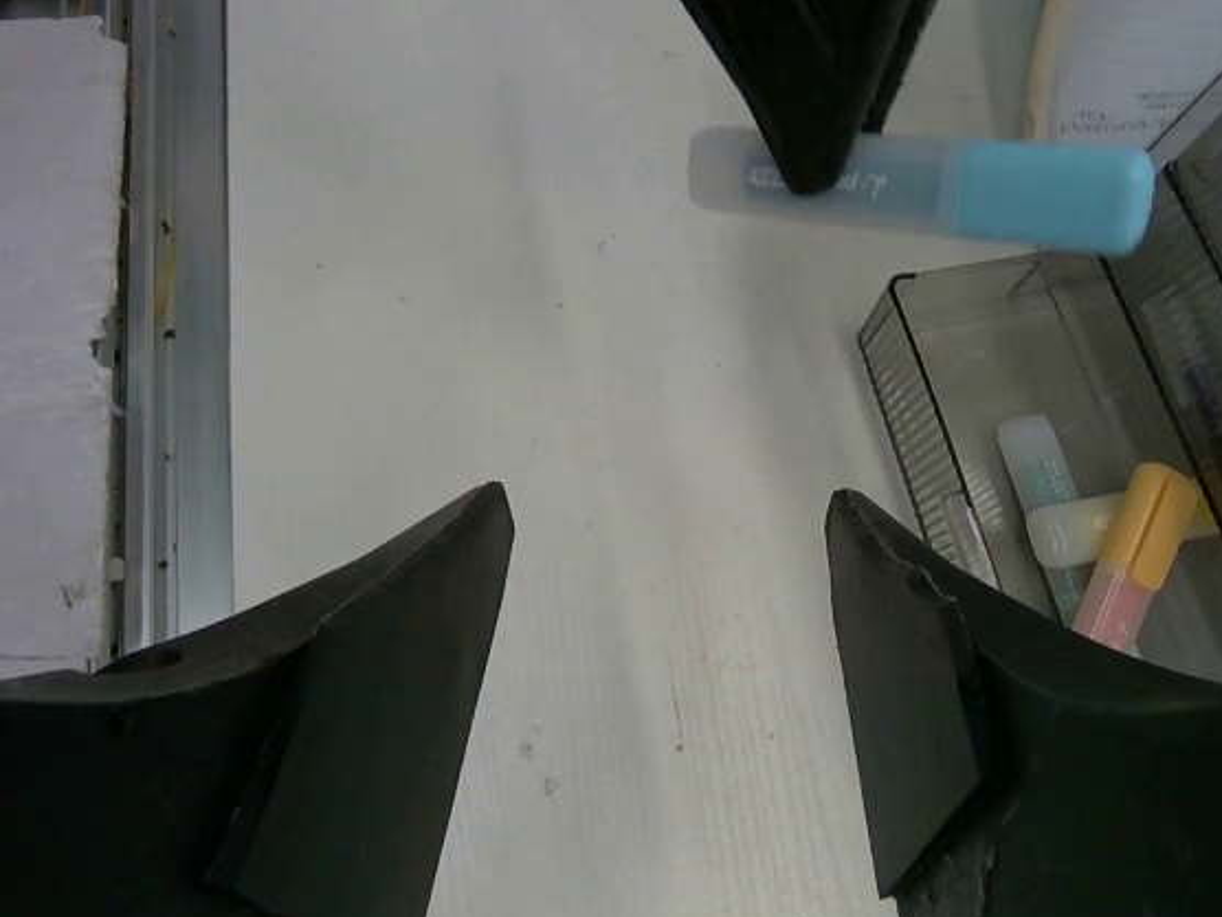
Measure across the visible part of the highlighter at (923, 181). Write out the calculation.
Real size ≈ 2.3 cm
Edges: (920, 233), (926, 137)
Size in the image = √((926 − 920)² + (233 − 137)²) = 96 px
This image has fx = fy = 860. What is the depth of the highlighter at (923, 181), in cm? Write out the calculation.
Distance = focal length × real size / size in the image = 860 × 2.3 / 96 = 20.6 cm
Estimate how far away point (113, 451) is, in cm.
32.6
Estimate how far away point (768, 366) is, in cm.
37.1
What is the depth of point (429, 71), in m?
0.400
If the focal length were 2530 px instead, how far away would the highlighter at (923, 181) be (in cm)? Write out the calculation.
Distance = focal length × real size / size in the image = 2530 × 2.3 / 96 = 60.6 cm
